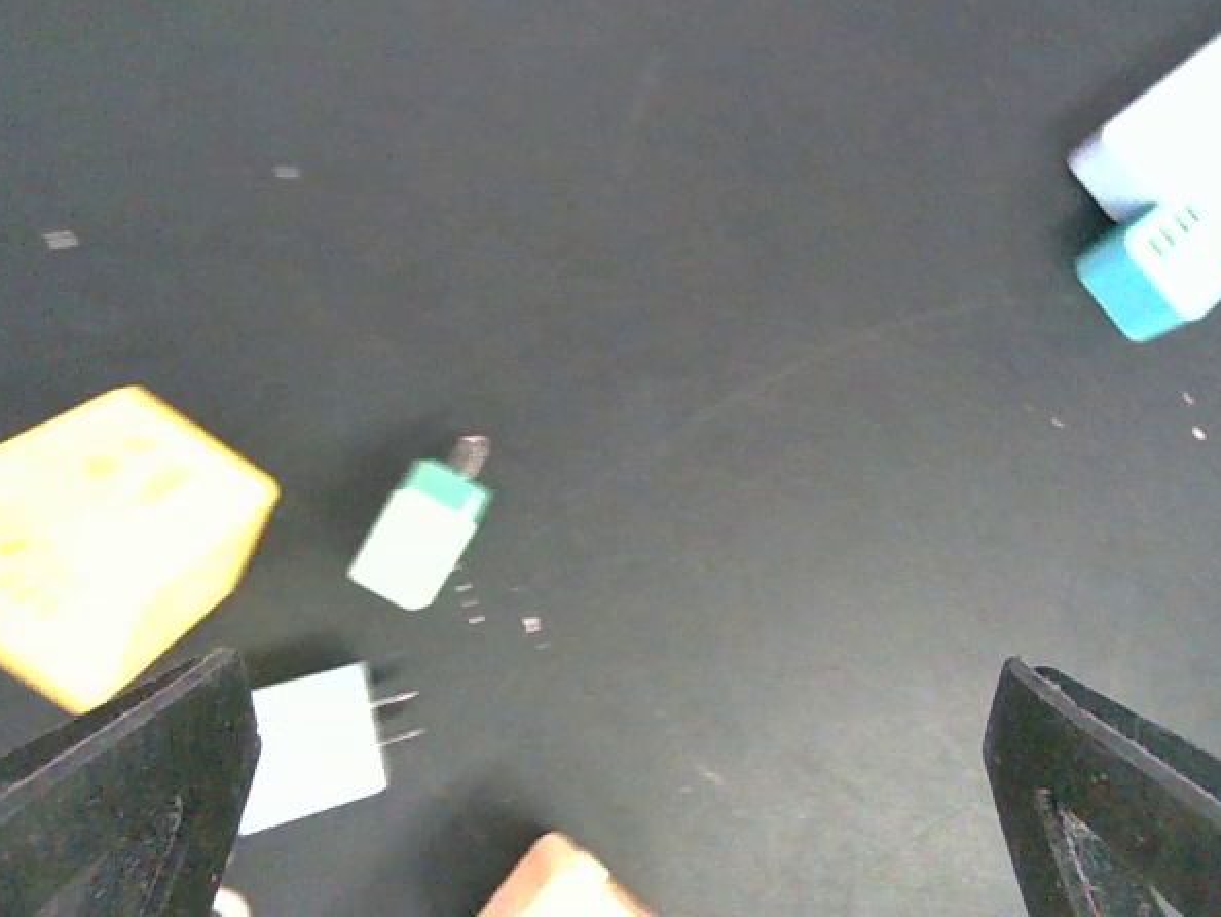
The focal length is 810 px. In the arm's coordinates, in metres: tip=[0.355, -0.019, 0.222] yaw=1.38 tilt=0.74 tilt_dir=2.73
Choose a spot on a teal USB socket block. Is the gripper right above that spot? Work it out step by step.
Teal USB socket block: pixel (422, 531)
Spot straight below the gripper: (511, 673)
Error right in the picture ≈ -0.033 m
Error up in the picture ≈ 0.046 m
Picture right, in the arm's axes = (cos(yaw), sin(yaw)) = (cos(1.38), sin(1.38)) = (0.190, 0.982)
Picture up, in the arm's axes = (-sin(yaw), cos(yaw)) = (-0.982, 0.190)
Move = error right · picture right + error up · picture up = -0.033 · (0.190, 0.982) + 0.046 · (-0.982, 0.190) = (-0.051, -0.024) m
Goal = tip + move = (0.355, -0.019) + (-0.051, -0.024) = (0.304, -0.043) m
Length of the move = √((-0.051)² + (-0.024)²) = 0.056 m
Lined up (within 0.02 m)? 0.056 ≥ 0.02, so no
